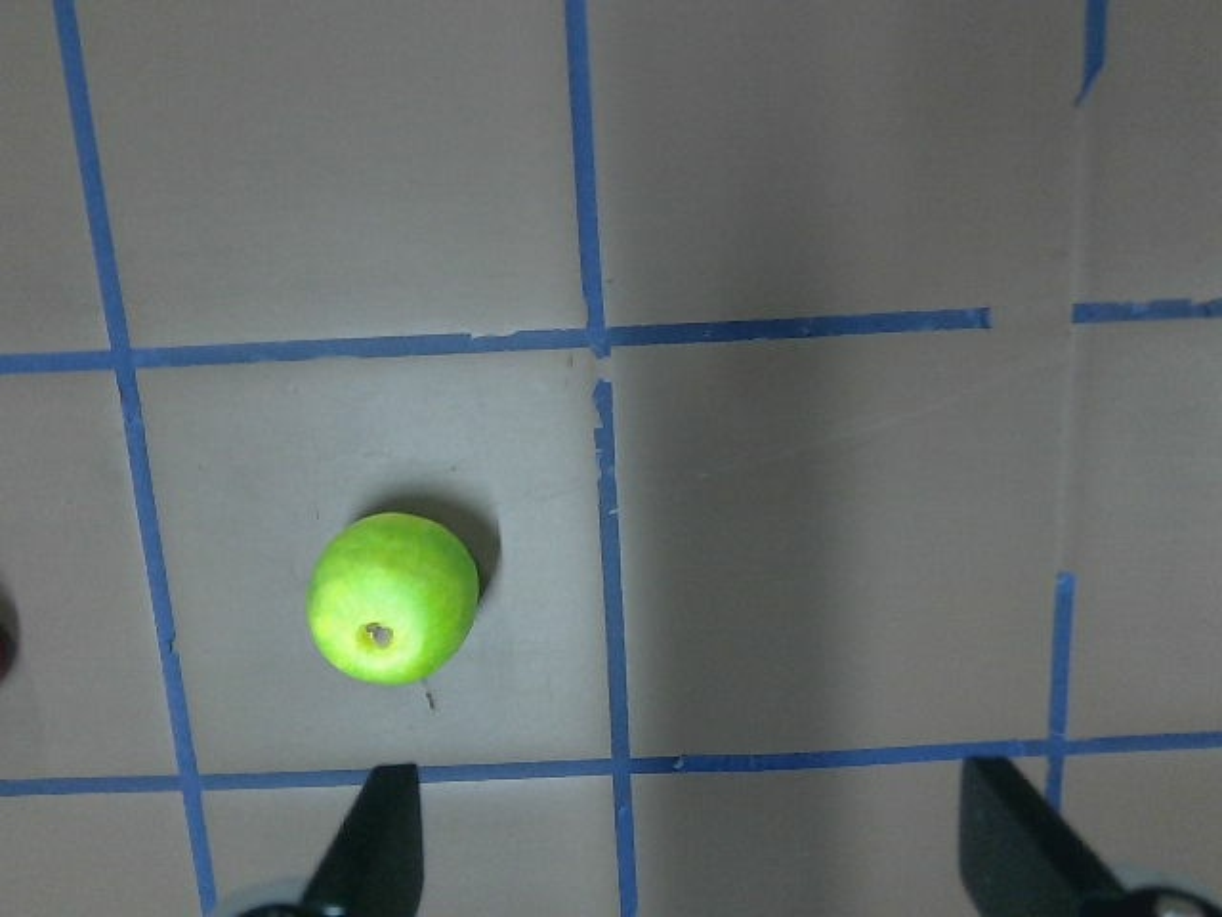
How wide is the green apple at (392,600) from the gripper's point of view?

Probably around 75 millimeters.

